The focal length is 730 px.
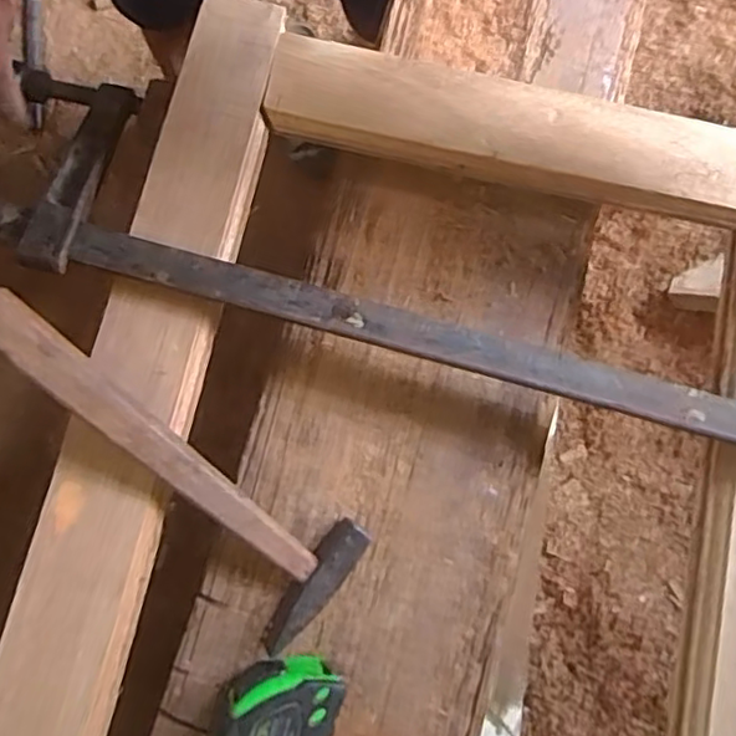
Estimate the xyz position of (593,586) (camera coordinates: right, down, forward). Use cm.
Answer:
(28.9, 26.4, 104.4)

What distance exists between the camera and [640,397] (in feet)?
1.590

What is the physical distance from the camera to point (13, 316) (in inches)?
15.61

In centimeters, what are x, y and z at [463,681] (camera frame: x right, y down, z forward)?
(6.0, 19.3, 52.9)

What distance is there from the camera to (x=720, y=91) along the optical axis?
1.176 meters

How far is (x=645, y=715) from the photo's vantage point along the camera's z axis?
99.1 centimetres

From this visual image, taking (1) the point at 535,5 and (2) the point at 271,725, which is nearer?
(2) the point at 271,725

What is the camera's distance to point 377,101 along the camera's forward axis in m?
0.487

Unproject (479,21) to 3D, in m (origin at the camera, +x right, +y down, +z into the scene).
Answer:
(0.089, -0.274, 0.536)

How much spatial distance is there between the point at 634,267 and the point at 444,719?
781 millimetres

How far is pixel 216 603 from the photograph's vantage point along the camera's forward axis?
1.665 feet

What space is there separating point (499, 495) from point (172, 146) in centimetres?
32.6

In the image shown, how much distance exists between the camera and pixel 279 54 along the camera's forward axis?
0.478 m

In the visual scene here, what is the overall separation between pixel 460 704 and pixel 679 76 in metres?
1.095

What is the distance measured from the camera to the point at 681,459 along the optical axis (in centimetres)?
109.1

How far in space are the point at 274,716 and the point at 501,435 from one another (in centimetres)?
22.1

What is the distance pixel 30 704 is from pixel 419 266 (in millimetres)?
357

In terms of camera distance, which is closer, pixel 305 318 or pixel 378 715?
pixel 305 318

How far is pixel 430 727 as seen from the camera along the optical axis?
0.525m

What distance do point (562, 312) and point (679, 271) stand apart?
65.1 centimetres

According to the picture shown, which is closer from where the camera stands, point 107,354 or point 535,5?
point 107,354
